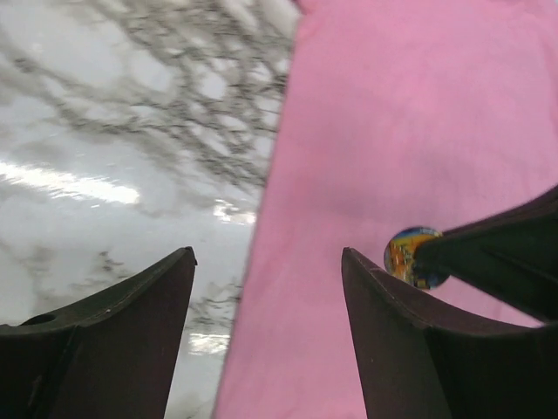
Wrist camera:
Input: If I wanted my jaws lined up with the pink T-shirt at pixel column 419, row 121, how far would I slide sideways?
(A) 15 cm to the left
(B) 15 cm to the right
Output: (B) 15 cm to the right
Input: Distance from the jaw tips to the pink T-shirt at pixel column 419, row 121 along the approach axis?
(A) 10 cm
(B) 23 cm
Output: (B) 23 cm
